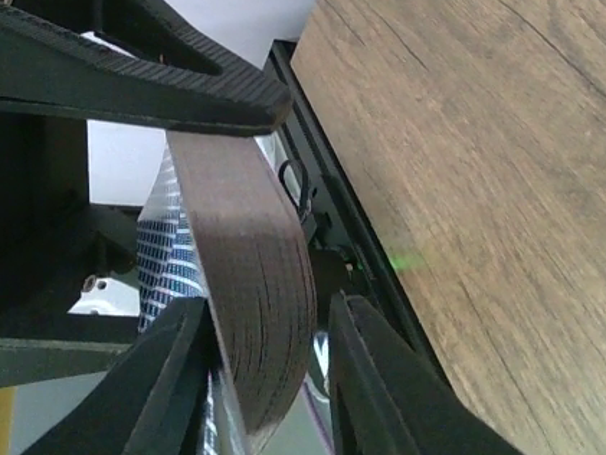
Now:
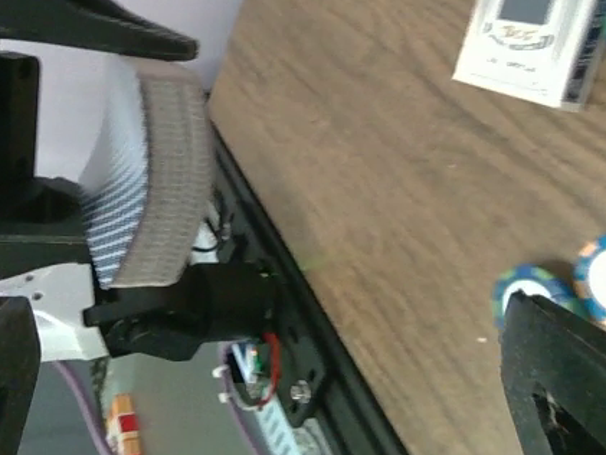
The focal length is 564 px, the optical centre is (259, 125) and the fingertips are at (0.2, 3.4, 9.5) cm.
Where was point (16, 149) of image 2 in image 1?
[61, 182]
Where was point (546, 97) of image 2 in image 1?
out of view
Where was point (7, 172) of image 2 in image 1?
[54, 206]
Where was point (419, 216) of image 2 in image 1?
[555, 243]
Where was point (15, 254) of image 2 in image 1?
[50, 361]
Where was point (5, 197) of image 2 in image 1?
[53, 241]
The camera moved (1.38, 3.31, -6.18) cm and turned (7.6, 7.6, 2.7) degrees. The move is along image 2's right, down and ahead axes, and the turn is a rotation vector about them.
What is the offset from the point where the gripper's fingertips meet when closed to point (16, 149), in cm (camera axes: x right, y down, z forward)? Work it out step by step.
Same point in image 1: (61, 182)
Lens distortion: small
Without the rotation = (61, 182) rotated by (-7.6, -7.6, -2.7) degrees = (-29, 277)
Disparity in y = 277 − 149 = 128 px
Pixels from centre = 277 − 125 = 152 px
Depth = (focal length × move down − pixels from centre × move ahead) / disparity = (564 × 3.31 − 152 × (-6.18)) / 128 = (1866.84 − (-939.36)) / 128 = 2806.2 / 128 = 21.9 cm
Right of the camera = (x − centre x) × depth / focal length = (16 − 259) × 21.9 / 564 = -9.4 cm
Down from the camera = (y − centre y) × depth / focal length = (149 − 125) × 21.9 / 564 = 0.9 cm
From the fingertips = (right, down, depth) − fingertips = (-9.4, 0.9, 21.9) − (0.2, 3.4, 9.5) = (-9.6, -2.5, 12.4) cm
Would closing now pinch that exact spot? no
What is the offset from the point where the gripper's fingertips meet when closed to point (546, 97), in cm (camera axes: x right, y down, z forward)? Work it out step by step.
Same point in image 1: out of view, so can't triangulate
Depth ≈ 25.6 cm
Right of the camera ≈ 13.2 cm
Down from the camera ≈ -1.3 cm
From the fingertips = (right, down, depth) − fingertips = (13.2, -1.3, 25.6) − (0.2, 3.4, 9.5) = (13.0, -4.7, 16.1) cm
Would closing now pinch that exact spot? no
